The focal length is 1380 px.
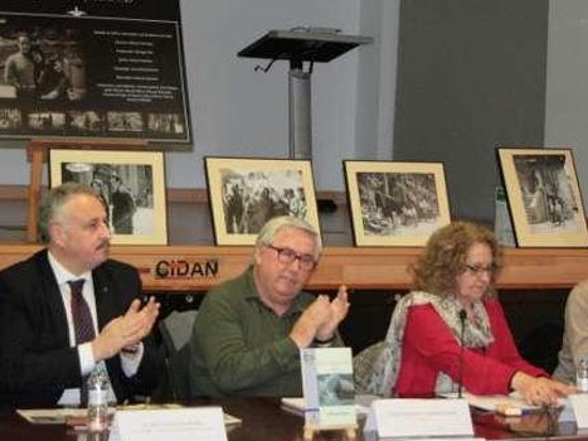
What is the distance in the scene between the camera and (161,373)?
12.7 feet

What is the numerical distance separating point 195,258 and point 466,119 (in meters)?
4.30

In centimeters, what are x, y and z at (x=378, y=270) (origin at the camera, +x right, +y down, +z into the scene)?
(31, 18, 503)

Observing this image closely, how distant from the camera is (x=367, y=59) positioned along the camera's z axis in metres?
9.92

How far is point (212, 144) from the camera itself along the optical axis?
980cm

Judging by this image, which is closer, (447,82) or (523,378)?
(523,378)

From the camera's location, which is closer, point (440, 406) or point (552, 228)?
point (440, 406)

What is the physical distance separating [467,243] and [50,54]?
8.48 ft

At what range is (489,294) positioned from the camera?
13.1 ft

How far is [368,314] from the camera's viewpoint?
200 inches

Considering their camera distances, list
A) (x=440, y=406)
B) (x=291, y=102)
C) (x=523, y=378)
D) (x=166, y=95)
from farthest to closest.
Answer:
1. (x=291, y=102)
2. (x=166, y=95)
3. (x=523, y=378)
4. (x=440, y=406)

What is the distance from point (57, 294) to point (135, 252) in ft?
3.60

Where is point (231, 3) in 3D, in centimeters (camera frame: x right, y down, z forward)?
(-45, -153, 975)

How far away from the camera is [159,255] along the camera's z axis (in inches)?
187

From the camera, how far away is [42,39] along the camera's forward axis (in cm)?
585

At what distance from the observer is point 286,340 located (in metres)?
3.45

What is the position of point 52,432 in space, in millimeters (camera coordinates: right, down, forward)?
(-499, 438, 2823)

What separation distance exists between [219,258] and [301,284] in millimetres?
1182

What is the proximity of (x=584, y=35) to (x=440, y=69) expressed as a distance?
7.42 feet

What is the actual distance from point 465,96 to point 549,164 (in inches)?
135

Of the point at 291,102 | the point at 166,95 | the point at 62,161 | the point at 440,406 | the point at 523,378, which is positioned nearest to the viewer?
the point at 440,406

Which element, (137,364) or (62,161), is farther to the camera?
(62,161)

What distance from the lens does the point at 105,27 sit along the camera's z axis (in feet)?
19.7
